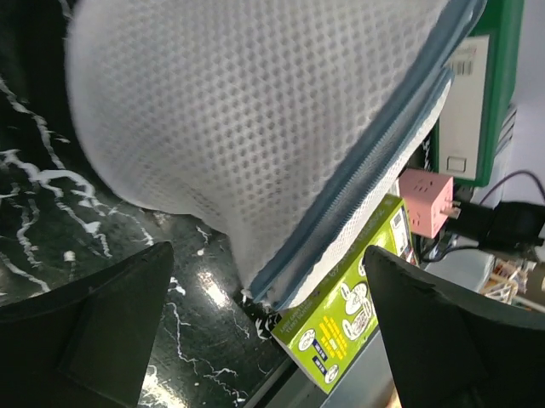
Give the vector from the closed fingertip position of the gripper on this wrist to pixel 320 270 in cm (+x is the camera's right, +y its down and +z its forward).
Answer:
(2.3, 0.9, 0.0)

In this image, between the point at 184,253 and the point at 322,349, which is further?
the point at 322,349

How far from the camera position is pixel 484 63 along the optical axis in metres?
0.351

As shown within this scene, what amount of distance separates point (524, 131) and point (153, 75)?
0.844 metres

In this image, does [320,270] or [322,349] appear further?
[322,349]

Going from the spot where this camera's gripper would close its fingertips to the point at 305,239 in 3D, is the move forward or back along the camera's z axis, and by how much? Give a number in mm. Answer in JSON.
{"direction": "back", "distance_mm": 25}

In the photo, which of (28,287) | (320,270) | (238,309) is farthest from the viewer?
(238,309)

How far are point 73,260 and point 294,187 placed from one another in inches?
6.07

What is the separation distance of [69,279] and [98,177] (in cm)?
6.5

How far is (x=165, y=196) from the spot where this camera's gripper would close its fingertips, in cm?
5.4

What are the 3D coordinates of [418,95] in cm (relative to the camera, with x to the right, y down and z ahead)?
(4.7, -3.6, 10.8)

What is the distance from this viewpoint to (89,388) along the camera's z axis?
81 millimetres

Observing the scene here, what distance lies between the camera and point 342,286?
323 millimetres

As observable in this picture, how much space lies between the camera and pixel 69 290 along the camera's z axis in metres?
0.088

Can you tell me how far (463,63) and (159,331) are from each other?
40.7cm

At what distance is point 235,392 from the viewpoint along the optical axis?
1.119 feet

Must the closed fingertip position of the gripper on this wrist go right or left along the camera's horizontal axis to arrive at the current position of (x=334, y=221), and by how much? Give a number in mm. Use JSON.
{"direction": "right", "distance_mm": 24}

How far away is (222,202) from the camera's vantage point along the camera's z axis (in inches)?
5.12

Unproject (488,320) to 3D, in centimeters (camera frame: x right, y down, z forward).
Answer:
(4.4, 2.3, 6.7)

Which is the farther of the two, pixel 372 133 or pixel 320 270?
pixel 320 270

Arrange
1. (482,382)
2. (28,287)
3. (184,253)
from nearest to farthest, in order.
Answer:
(482,382) < (28,287) < (184,253)

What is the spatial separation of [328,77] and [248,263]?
0.077 metres

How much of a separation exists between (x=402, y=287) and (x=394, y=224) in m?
0.267

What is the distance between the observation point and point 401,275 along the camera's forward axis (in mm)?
108

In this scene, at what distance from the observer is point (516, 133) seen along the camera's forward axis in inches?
28.55

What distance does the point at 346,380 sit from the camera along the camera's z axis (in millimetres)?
514

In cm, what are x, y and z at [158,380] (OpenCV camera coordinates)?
(-9.4, 14.1, 26.8)
